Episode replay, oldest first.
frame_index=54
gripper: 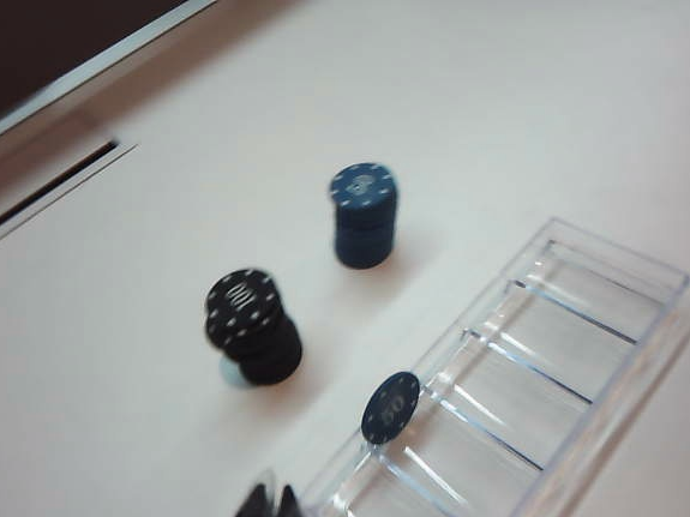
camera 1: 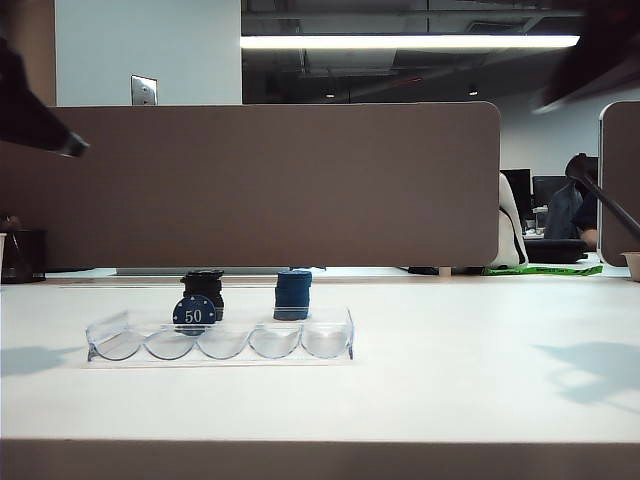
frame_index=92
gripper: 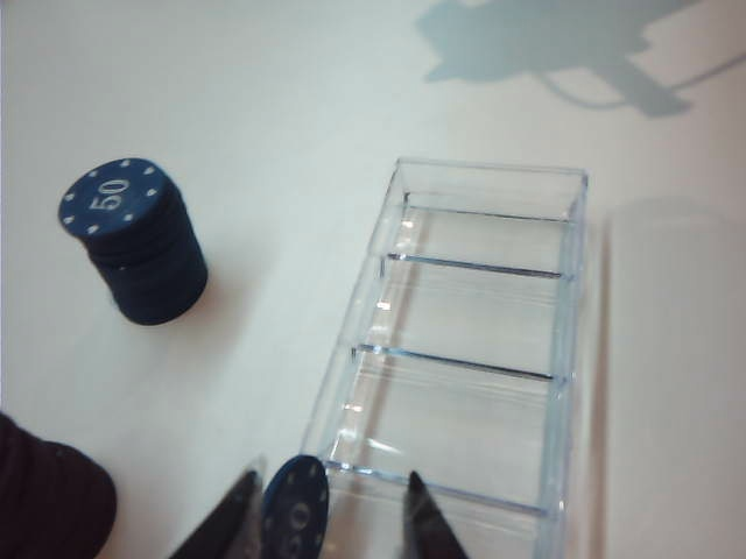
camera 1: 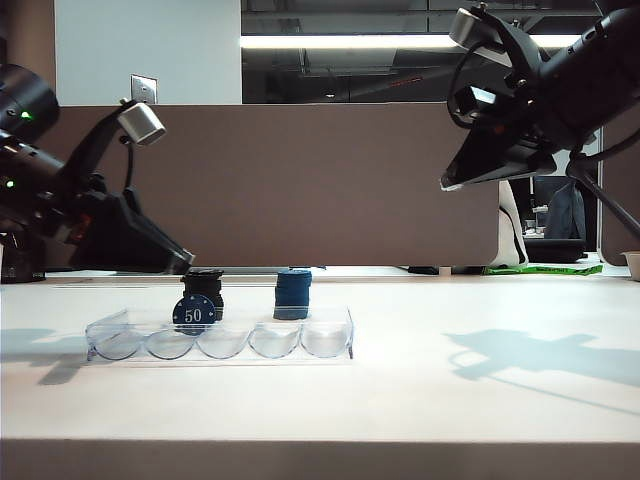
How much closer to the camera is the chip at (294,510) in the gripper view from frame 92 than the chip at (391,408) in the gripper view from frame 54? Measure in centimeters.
11.6 cm
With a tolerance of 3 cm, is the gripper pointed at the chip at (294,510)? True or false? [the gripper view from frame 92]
false
